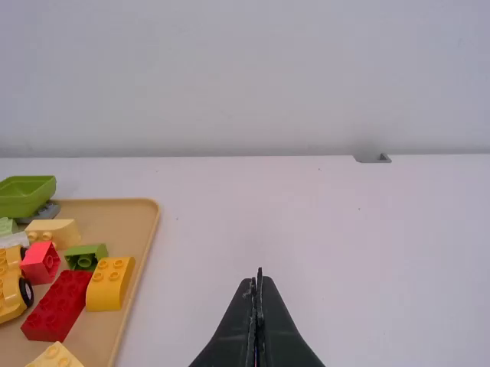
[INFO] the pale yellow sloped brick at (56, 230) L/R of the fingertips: left
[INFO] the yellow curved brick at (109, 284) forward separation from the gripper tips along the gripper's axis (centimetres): 14.6
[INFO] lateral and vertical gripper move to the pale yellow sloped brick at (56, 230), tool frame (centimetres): left 22.7; down 12.5
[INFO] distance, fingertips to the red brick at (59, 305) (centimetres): 26.0
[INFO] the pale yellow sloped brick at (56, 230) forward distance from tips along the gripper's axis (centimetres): 21.6
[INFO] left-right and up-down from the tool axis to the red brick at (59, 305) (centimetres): left 17.7; down 14.5
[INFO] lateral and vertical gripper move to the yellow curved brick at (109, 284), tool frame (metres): left 0.138; down 0.140
